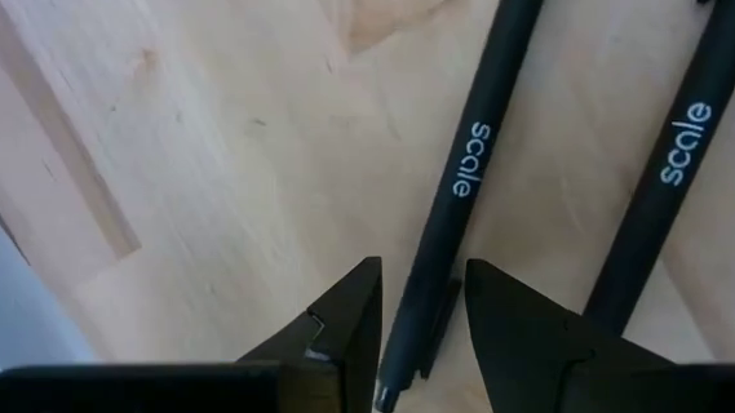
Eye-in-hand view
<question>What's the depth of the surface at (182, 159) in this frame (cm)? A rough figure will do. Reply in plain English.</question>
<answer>It's roughly 13 centimetres from the lens.</answer>
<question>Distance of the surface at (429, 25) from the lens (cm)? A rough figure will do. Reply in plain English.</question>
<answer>11 centimetres.</answer>
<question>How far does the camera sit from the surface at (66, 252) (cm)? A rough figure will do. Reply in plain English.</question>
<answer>I'd say 14 centimetres.</answer>
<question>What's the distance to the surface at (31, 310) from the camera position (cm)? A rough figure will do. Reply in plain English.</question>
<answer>Its depth is about 14 centimetres.</answer>
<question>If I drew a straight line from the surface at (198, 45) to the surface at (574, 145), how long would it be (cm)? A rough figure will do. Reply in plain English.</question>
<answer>~11 centimetres</answer>
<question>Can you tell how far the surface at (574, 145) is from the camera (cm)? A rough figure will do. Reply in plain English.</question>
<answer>I'd estimate 10 centimetres.</answer>
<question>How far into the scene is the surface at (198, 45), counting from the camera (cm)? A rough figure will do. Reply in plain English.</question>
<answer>Its depth is about 12 centimetres.</answer>
